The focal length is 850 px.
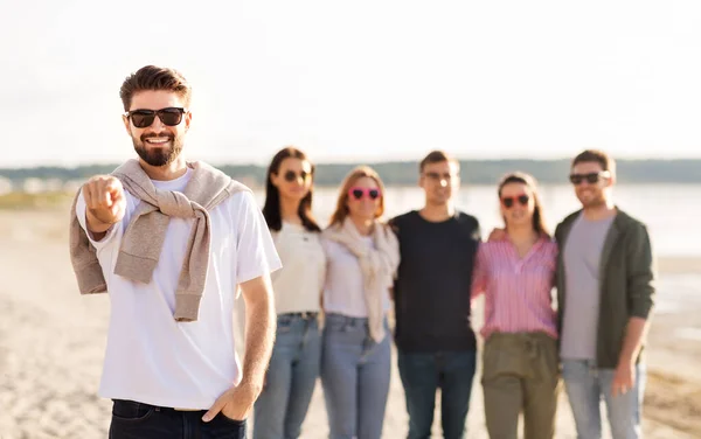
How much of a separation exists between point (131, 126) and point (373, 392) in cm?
284

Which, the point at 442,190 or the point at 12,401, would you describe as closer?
the point at 442,190

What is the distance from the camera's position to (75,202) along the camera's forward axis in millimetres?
2736

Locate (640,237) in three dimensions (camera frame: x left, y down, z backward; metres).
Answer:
(-1.69, 0.11, -4.94)

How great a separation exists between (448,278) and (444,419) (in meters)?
0.88

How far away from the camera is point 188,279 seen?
8.77 feet

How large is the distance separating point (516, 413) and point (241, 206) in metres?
2.77

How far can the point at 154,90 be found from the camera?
2.78m

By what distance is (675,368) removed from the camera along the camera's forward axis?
11633 mm

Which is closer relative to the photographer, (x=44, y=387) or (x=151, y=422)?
(x=151, y=422)

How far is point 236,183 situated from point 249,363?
61 cm

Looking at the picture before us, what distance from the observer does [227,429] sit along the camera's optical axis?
282 centimetres

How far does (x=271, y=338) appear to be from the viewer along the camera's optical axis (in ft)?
9.66

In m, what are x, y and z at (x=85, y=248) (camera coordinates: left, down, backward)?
(0.88, 0.10, -2.83)

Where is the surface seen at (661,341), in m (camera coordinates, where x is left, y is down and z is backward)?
(-4.98, 1.95, -13.60)

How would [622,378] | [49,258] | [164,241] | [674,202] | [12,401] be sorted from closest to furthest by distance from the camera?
[164,241]
[622,378]
[12,401]
[49,258]
[674,202]

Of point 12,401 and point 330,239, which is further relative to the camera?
point 12,401

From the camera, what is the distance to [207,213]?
2.72 metres

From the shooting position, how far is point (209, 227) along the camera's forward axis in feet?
8.93

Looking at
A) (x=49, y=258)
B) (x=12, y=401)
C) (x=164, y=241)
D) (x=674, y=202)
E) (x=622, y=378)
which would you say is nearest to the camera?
(x=164, y=241)

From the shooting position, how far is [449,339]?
516 centimetres

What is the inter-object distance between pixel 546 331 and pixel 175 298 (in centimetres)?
290

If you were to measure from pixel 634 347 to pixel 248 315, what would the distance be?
279 centimetres
